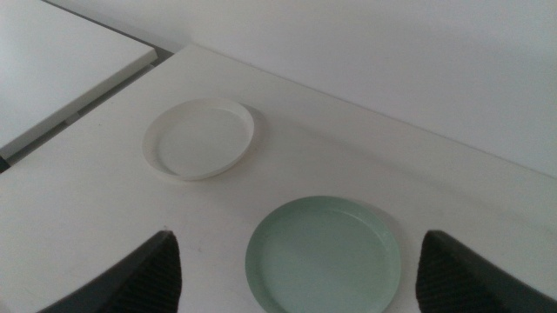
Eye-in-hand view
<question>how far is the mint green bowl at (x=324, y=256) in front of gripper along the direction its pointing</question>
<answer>Estimated 323 mm.</answer>
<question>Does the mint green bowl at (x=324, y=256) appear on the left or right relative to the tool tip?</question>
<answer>It's right for the mint green bowl at (x=324, y=256).</answer>
